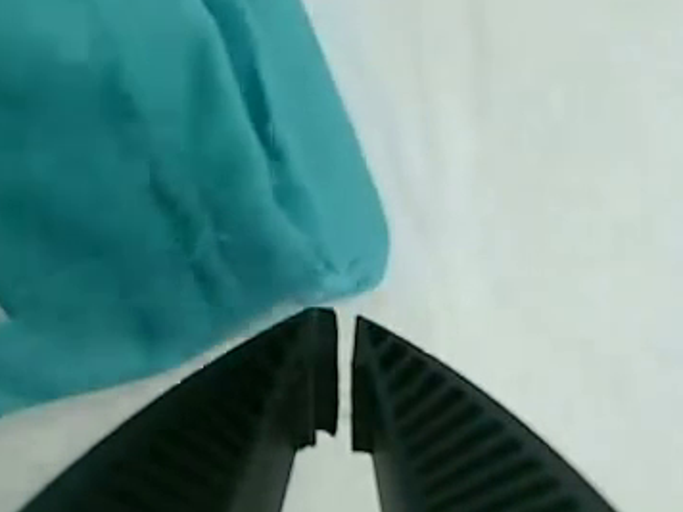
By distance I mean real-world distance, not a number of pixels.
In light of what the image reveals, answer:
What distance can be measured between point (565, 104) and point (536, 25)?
0.016m

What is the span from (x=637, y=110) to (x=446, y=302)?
53 mm

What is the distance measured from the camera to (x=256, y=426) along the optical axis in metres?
0.107

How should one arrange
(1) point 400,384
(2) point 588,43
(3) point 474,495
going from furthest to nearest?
1. (2) point 588,43
2. (1) point 400,384
3. (3) point 474,495

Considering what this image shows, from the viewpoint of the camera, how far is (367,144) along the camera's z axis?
0.166m

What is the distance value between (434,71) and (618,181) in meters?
0.042

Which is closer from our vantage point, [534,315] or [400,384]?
[400,384]

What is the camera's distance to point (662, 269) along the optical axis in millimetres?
171

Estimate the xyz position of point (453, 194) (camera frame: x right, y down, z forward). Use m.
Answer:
(0.022, -0.012, 0.168)

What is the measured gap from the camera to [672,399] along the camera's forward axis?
0.177m

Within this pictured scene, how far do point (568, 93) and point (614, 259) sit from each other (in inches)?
1.37

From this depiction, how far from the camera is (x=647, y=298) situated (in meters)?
0.172

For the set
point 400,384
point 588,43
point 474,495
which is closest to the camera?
point 474,495

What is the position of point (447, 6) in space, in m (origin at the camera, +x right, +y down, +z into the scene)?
(0.020, -0.047, 0.160)

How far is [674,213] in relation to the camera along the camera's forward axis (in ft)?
0.552

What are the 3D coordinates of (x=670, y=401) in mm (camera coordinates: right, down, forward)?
(68, 30, 177)

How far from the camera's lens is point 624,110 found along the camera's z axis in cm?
16.4

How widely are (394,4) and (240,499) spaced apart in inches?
3.94

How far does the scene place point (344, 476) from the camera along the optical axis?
0.181 m

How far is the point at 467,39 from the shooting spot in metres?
0.161

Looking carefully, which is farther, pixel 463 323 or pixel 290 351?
pixel 463 323

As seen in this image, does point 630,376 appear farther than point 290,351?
Yes
